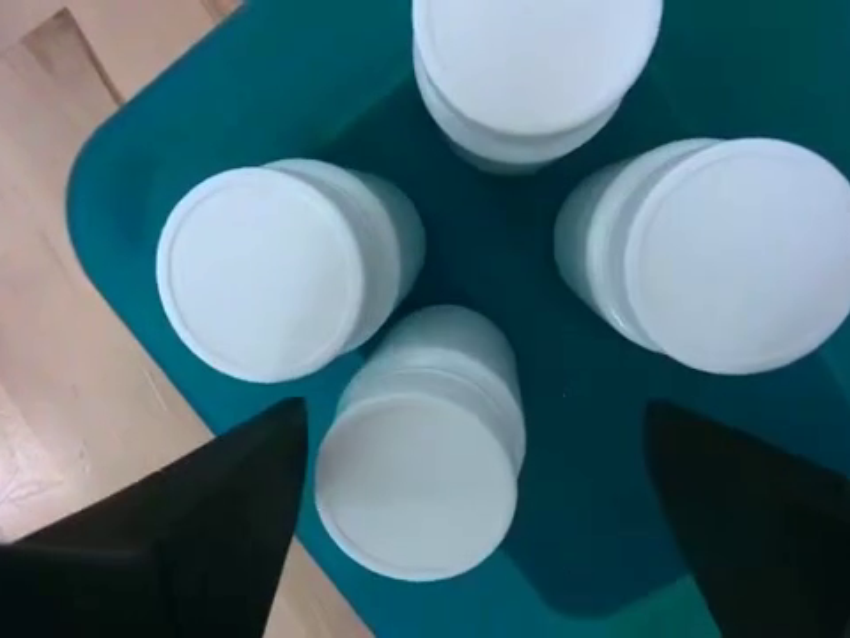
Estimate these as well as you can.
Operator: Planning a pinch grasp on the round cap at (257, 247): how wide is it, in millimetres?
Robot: 35 mm.
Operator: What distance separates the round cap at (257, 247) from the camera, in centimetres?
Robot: 9.2 cm.
